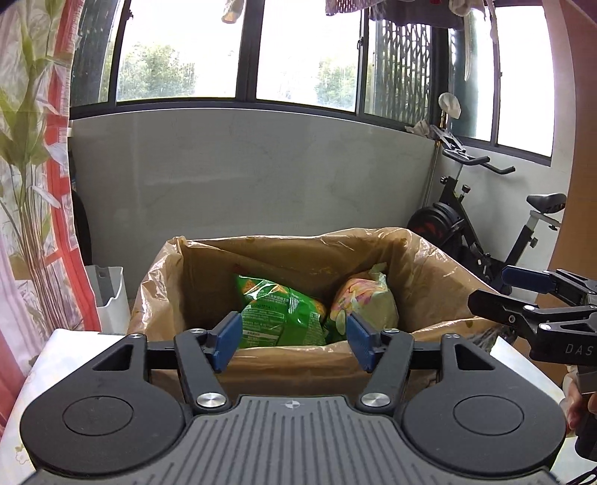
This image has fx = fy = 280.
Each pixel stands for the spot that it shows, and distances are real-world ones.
Operator: Give an estimate of the distance between the spot at pixel (424, 128) and the spot at pixel (162, 118). Round it. Write numbers in words.
Robot: One hundred seventy centimetres.
Operator: What depth does the camera see the spot at pixel (240, 112) at? Round it. Write numbers in words.
Robot: One hundred twenty-five centimetres.
Operator: Which is closest to the camera between the spot at pixel (424, 128) and the spot at pixel (243, 79)?
Robot: The spot at pixel (243, 79).
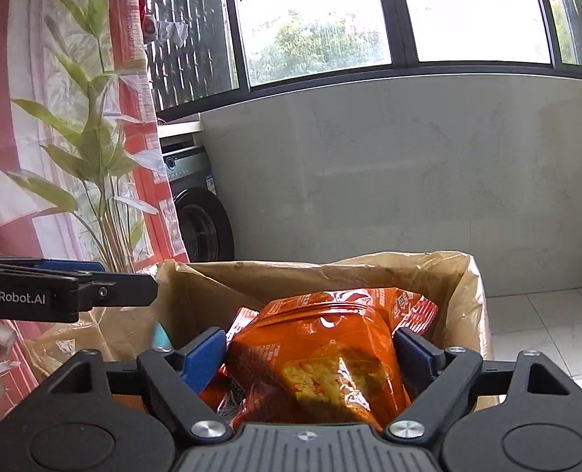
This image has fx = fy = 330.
Operator: Give an estimate of the distance between the spot at pixel (307, 417) and the spot at pixel (174, 97). Round it. Write numbers in words.
Robot: One hundred ninety centimetres.
Operator: What depth does the camera see the spot at pixel (46, 402) at? Round it. Write numbers in words.
Robot: Five centimetres.
Operator: Which is closest to the camera between the spot at pixel (577, 316) and the spot at pixel (174, 97)?
Robot: The spot at pixel (577, 316).
